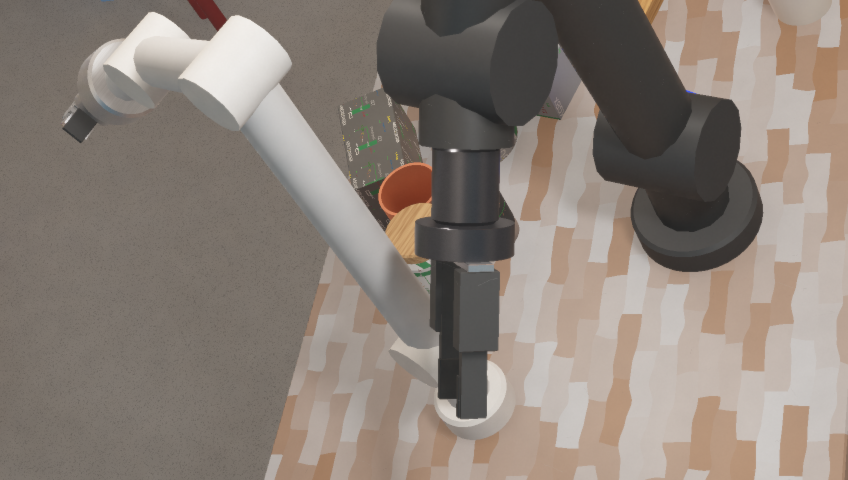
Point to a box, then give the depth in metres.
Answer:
(376,145), 1.620 metres

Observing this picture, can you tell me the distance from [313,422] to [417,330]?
264mm

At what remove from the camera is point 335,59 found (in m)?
3.061

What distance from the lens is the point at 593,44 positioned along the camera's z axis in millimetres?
1220

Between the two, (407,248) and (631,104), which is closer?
(631,104)

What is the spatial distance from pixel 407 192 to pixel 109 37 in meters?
1.949

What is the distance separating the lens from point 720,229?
145.0cm

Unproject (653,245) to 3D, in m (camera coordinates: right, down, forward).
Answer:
(0.223, 0.005, 1.470)

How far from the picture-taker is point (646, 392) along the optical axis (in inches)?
55.95

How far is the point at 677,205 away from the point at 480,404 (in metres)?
0.360

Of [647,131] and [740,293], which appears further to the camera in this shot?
[740,293]

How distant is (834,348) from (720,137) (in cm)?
21.8

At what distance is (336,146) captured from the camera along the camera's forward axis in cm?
292.0

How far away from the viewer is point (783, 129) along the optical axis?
153.2cm

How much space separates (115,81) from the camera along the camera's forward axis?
4.327 feet

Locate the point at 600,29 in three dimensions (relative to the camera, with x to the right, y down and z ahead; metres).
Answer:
(0.141, -0.168, 1.207)

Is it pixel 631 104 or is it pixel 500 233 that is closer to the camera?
pixel 500 233

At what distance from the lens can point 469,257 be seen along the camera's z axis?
3.764 feet
